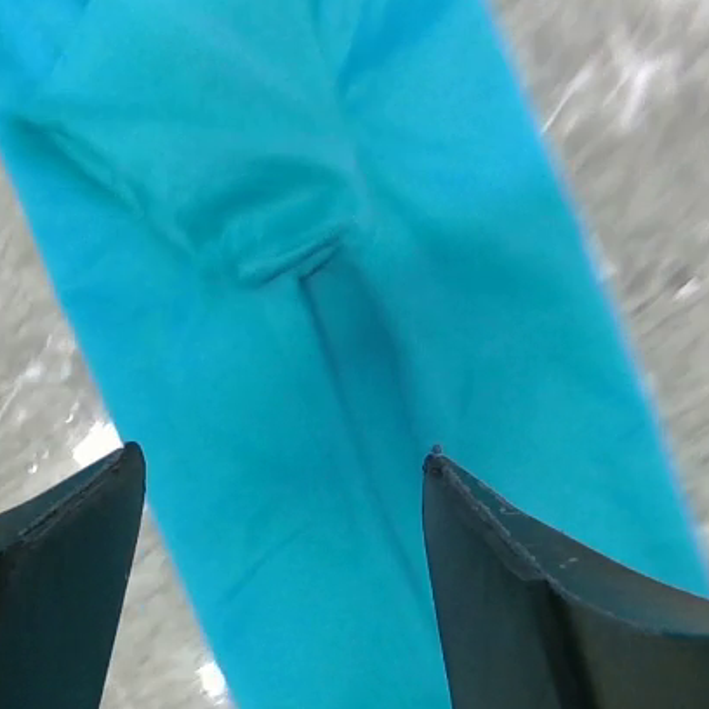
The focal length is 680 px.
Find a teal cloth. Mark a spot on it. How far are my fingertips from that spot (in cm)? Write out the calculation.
Where the fingertips would meet: at (281, 467), depth: about 14.9 cm
Teal cloth: at (308, 235), depth: about 28.7 cm
Ahead = object depth - fingertip depth = 28.7 - 14.9 = 13.8 cm
Right of the fingertips: about 0.6 cm
Down from the fingertips: about -8.1 cm
Total distance = sqrt(ahead^2 + right^2 + down^2) = sqrt(13.8^2 + 0.6^2 + (-8.1)^2) = 16.0 cm
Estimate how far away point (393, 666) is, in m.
0.31
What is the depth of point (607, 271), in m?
0.30
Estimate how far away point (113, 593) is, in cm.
12.8
